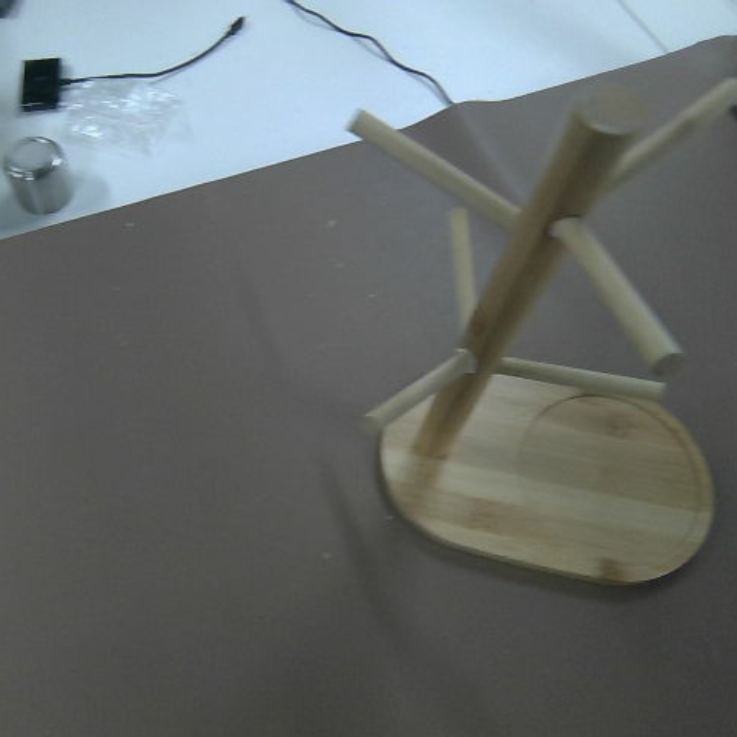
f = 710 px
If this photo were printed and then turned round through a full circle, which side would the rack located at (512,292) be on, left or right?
Right
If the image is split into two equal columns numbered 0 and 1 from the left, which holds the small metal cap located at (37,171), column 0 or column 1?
Column 0
